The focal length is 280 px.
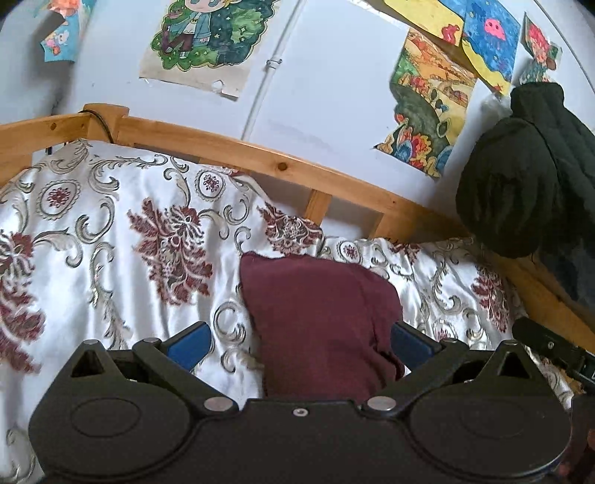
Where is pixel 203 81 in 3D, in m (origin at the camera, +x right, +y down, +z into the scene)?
(-0.217, -0.387, 0.503)

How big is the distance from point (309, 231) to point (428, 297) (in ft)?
0.94

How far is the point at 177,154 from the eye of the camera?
51.5 cm

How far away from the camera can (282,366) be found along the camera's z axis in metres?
0.31

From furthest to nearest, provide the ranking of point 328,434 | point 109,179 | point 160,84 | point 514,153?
point 160,84, point 514,153, point 109,179, point 328,434

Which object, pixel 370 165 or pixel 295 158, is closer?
pixel 295 158

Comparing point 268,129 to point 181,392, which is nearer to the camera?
point 181,392

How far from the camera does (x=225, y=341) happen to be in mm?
329

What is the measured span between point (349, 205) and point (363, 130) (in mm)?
191

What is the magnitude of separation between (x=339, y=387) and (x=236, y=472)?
29.6cm

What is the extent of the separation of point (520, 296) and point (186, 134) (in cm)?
88.3

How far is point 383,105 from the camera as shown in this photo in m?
0.59

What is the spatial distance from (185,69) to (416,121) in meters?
0.58

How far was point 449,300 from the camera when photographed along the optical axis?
52.4cm

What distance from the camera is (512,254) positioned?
48.0 cm

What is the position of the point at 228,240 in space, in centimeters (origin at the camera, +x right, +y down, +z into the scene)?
(-12.6, -2.7, 47.4)

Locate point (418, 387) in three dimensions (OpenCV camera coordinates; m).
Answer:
(0.032, 0.036, 0.064)

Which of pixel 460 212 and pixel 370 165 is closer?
pixel 460 212

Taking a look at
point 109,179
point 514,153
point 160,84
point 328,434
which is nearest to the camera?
point 328,434

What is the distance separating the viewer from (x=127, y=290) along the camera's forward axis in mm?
260

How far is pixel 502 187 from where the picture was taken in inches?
16.27

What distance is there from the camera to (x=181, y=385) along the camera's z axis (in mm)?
65

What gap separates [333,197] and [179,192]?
0.35m
